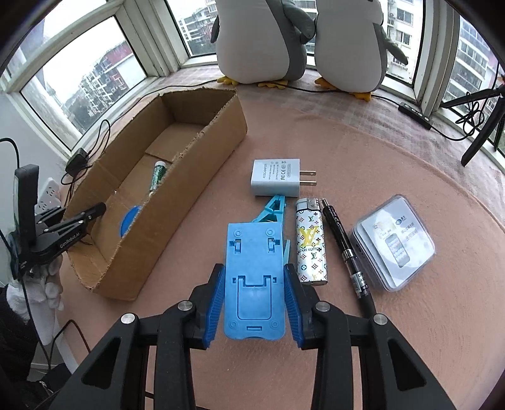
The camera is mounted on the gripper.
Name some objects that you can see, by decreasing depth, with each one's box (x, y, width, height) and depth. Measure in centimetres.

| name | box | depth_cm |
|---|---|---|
| cardboard box | [66, 88, 181, 213] | 26.6 |
| green glue stick | [149, 161, 18, 35] | 23.1 |
| blue round lid | [120, 206, 21, 31] | 19.6 |
| white power adapter | [251, 159, 66, 38] | 18.2 |
| white patterned lighter | [295, 198, 33, 87] | 14.3 |
| clear plastic case | [350, 195, 86, 97] | 13.1 |
| black pen | [321, 198, 55, 120] | 12.9 |

